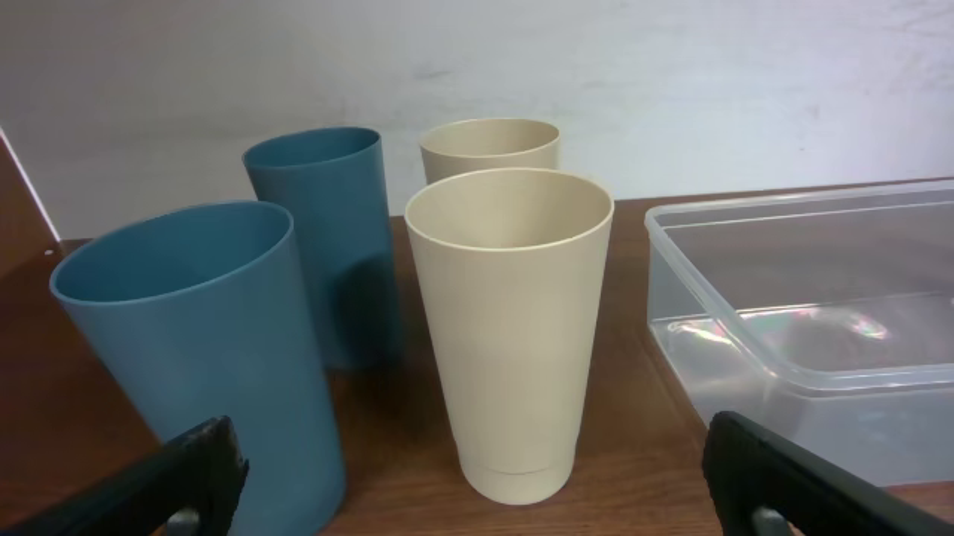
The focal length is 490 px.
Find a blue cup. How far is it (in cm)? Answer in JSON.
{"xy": [316, 168], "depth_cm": 28.2}
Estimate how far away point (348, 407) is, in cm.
34.3
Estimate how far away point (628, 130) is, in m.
0.59
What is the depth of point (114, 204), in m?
0.61
